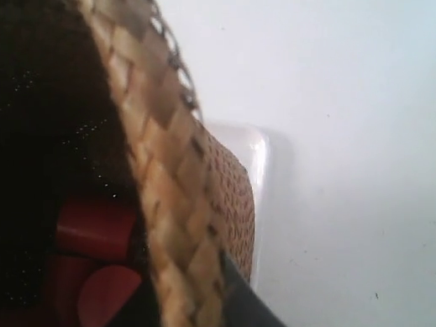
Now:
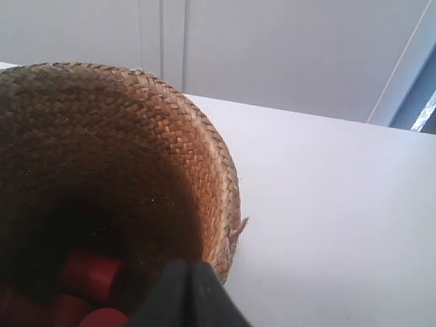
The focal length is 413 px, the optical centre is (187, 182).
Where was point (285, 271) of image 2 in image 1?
[350, 190]
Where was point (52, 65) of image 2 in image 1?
out of view
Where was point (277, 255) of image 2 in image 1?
[340, 170]
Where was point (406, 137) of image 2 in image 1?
out of view
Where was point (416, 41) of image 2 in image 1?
out of view
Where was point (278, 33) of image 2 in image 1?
out of view
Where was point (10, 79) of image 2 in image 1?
out of view
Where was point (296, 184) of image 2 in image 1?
[361, 70]
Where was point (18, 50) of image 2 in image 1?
out of view
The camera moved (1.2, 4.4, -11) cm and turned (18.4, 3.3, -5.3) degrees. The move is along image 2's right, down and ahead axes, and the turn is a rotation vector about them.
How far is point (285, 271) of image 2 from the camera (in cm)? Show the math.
In image 1: (350, 190)
Lens distortion: small
Without the rotation = (350, 190) rotated by (-18.4, -3.3, 5.3) degrees = (325, 342)
Disparity in y = 342 - 271 = 71 px
Pixels from centre = 342 - 182 = 160 px
Depth = (focal length × move down - pixels from centre × move ahead) / disparity = (413 × 4.4 - 160 × (-11)) / 71 = (1817.2 - (-1760)) / 71 = 3577.2 / 71 = 50.4 cm
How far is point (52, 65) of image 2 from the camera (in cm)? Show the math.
In image 1: out of view, so can't triangulate
Depth ≈ 35.9 cm
